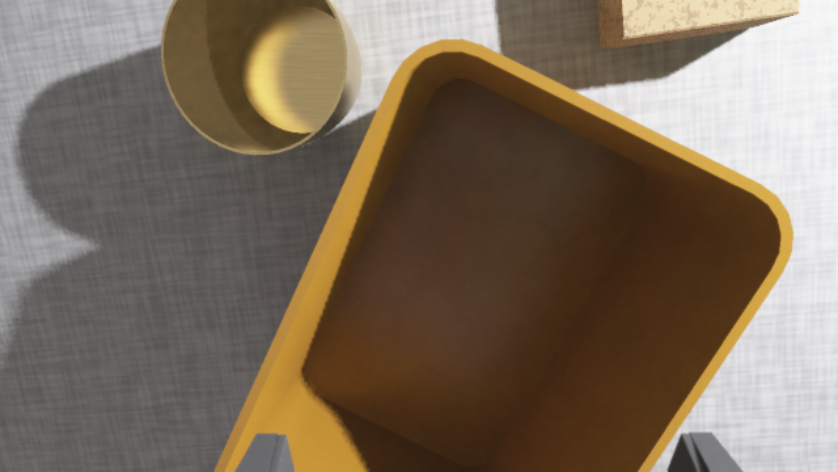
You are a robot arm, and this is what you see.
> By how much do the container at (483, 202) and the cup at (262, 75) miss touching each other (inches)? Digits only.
0.9
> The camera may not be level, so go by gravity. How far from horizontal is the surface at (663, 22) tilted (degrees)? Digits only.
0
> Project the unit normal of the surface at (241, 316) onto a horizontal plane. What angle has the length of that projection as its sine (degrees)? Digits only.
0
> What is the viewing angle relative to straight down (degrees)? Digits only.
13
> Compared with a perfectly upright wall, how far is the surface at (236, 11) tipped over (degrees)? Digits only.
7
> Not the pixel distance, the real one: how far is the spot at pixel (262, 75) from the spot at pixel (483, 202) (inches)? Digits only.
4.7
